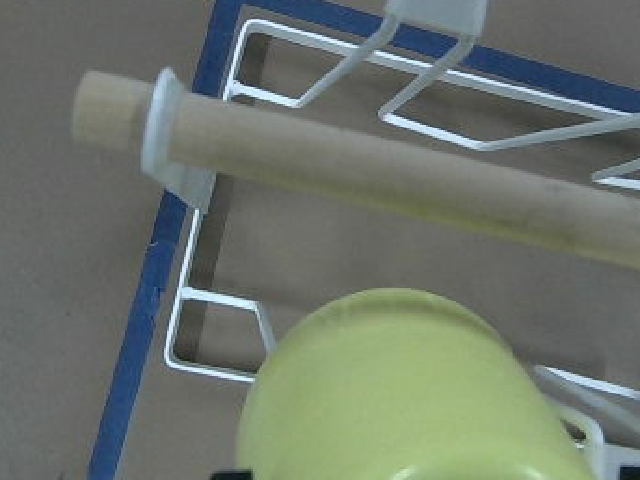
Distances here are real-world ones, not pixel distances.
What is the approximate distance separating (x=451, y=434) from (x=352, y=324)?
5.6 centimetres

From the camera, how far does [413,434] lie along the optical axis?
0.13 metres

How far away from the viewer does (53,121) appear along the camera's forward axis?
12.90 inches

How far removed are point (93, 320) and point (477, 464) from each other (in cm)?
23.0

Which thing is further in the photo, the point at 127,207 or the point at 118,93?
the point at 127,207

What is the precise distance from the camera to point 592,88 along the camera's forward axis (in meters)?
0.34

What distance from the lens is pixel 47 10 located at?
1.077ft

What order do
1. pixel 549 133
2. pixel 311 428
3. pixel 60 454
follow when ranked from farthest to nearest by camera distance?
pixel 60 454, pixel 549 133, pixel 311 428

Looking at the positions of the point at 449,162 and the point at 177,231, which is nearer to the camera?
the point at 449,162

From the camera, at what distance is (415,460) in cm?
12.4

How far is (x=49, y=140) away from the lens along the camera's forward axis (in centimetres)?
32.7

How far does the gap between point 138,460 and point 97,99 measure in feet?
0.67

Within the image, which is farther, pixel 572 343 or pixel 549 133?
pixel 572 343

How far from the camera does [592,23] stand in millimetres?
340

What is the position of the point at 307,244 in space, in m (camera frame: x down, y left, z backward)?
(0.002, 0.005, -0.331)

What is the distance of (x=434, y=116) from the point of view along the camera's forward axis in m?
0.34

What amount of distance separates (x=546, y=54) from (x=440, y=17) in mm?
178

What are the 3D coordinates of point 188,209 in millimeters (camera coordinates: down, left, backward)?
(-12, 49, -329)

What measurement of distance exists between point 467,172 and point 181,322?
191mm

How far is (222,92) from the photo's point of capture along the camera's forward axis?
331 millimetres

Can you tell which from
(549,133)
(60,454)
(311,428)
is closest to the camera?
(311,428)

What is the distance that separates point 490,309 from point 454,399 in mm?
199

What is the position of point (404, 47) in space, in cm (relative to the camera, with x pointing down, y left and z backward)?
(-7.6, -3.3, -33.5)
